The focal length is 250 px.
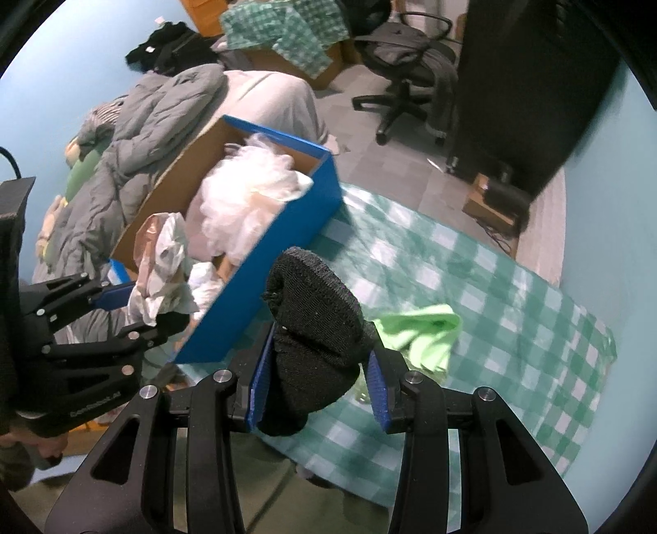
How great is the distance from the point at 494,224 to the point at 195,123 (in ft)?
4.592

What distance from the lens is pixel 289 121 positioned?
0.988 metres

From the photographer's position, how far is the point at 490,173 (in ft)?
2.925

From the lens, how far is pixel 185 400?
0.068m

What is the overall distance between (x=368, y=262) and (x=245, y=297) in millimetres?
162

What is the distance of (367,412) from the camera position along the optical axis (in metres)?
0.273

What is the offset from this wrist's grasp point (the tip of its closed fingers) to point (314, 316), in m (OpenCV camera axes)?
(-0.002, -0.017, -0.033)

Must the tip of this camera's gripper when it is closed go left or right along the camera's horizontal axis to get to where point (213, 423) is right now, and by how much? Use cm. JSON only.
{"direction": "left", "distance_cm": 2.9}

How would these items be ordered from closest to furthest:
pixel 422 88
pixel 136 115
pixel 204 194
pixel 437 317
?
pixel 437 317, pixel 204 194, pixel 136 115, pixel 422 88

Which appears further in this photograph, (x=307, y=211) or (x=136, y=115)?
(x=136, y=115)

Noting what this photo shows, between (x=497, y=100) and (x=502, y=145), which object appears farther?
(x=502, y=145)

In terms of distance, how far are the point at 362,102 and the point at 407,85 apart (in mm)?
314

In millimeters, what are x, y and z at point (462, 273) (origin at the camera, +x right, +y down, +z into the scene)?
(191, 10, 297)

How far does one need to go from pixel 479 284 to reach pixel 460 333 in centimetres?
7.0

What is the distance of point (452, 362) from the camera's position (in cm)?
26.8

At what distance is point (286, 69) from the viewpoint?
1323 millimetres

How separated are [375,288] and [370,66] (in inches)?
41.09

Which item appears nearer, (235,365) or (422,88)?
(235,365)

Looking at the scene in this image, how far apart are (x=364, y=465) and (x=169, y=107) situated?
1254mm

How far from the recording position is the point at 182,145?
883 mm

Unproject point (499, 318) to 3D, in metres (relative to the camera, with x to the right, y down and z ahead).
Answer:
(0.240, 0.069, 0.267)

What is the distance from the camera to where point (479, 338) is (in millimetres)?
267

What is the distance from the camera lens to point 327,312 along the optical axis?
0.313 ft

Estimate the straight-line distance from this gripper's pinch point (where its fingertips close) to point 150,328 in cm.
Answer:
10.6

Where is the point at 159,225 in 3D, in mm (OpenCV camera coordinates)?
(-91, -23, 124)

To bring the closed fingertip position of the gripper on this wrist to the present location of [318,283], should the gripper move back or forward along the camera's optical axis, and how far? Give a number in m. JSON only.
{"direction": "back", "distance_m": 0.034}

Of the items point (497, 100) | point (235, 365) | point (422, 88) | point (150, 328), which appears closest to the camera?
point (235, 365)
